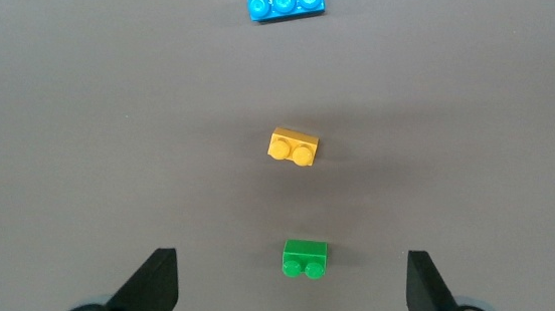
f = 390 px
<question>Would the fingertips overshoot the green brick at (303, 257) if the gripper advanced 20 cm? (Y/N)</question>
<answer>N</answer>
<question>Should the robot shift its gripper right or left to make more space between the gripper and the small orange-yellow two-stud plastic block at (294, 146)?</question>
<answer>right</answer>
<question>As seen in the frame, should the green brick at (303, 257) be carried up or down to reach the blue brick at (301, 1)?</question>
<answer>up</answer>
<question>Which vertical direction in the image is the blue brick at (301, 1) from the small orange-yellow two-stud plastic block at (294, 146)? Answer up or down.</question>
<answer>up</answer>
